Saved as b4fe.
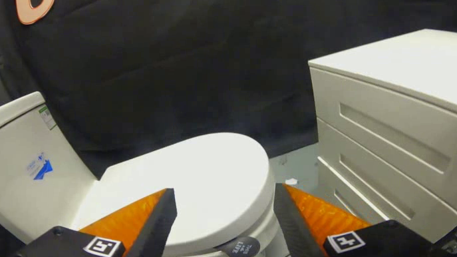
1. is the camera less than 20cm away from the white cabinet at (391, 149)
No
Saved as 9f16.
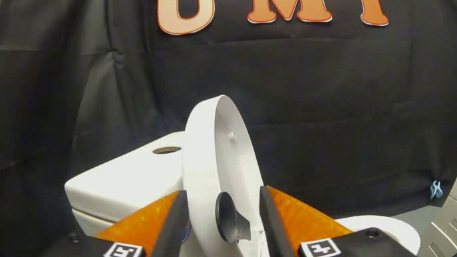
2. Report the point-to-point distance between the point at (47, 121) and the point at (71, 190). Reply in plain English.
The point at (47, 121) and the point at (71, 190) are 80.5cm apart.
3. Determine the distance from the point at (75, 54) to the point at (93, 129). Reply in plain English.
Measured point to point, the point at (75, 54) and the point at (93, 129) are 42.3cm apart.
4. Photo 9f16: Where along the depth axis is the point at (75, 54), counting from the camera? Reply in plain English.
The camera sees the point at (75, 54) at a depth of 77.9cm.
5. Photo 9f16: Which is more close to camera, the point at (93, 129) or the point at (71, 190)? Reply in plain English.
Between the point at (93, 129) and the point at (71, 190), the one that comes first in depth is the point at (71, 190).
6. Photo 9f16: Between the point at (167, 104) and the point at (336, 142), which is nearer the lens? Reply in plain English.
Of the point at (336, 142) and the point at (167, 104), the camera is closer to the point at (336, 142).
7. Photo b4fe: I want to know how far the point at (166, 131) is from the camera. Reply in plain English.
The scene depth at the point at (166, 131) is 104.8cm.
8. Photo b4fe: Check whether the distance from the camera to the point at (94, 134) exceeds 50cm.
Yes
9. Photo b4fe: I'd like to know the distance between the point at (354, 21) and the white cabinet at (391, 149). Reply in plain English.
The distance of the point at (354, 21) from the white cabinet at (391, 149) is about 98.2cm.
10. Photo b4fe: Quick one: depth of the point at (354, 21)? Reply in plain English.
Along the camera's viewing axis, the point at (354, 21) is 85.7cm out.
